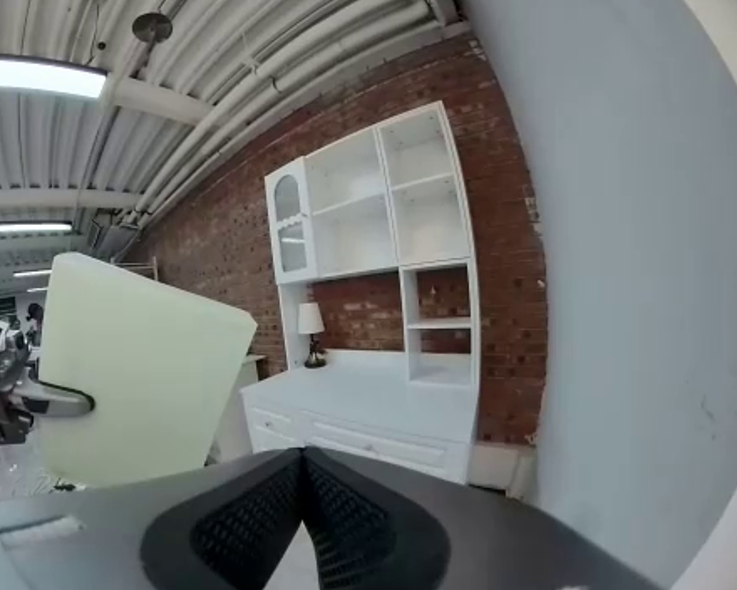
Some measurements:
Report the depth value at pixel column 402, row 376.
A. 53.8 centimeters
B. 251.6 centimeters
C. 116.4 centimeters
C. 116.4 centimeters
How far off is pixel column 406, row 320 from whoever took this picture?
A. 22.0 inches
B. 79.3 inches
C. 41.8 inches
C. 41.8 inches
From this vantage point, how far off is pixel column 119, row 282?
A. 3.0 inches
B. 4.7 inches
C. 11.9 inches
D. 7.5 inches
D. 7.5 inches
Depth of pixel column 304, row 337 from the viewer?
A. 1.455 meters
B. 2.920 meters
A. 1.455 meters
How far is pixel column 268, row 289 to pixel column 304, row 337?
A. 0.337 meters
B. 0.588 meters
B. 0.588 meters
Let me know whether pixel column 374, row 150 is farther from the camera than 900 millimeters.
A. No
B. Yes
B. Yes
